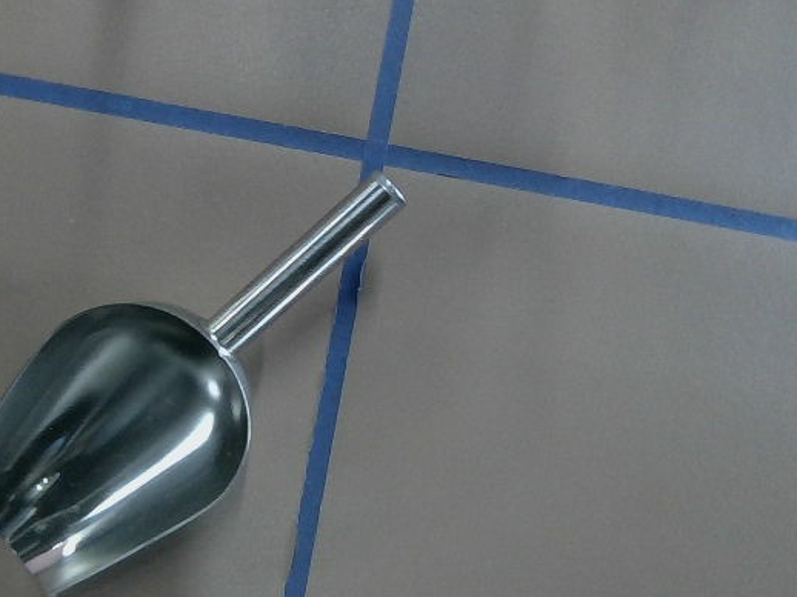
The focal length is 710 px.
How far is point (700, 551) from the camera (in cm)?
33.8
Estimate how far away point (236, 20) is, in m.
0.33
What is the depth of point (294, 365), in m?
0.33
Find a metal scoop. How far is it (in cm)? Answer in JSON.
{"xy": [110, 437], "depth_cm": 30.4}
